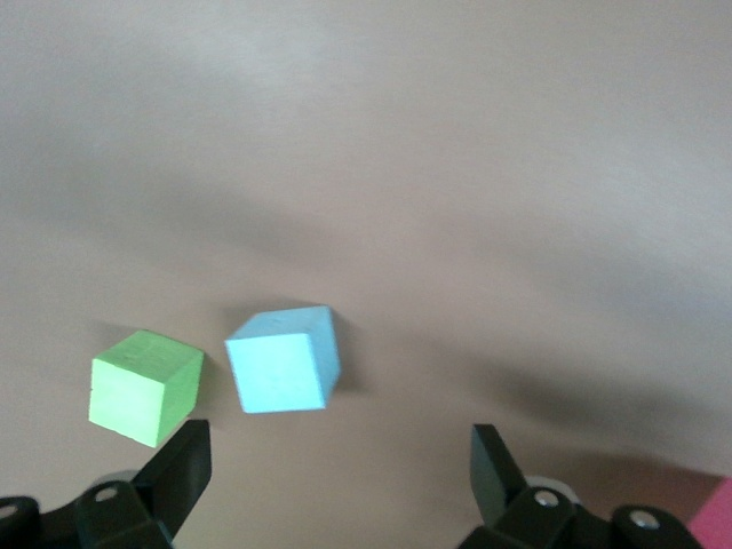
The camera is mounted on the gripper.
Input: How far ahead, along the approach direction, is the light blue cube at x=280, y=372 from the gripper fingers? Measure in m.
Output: I'd say 0.148 metres.
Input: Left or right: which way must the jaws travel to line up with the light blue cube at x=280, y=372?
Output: Left, as far as I can tell.
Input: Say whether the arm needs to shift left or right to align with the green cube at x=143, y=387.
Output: Left, no doubt.
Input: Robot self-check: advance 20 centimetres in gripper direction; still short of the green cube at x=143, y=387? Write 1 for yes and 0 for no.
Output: 0
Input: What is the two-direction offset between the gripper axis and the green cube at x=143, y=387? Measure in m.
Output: Go 0.161 metres left and 0.034 metres down.
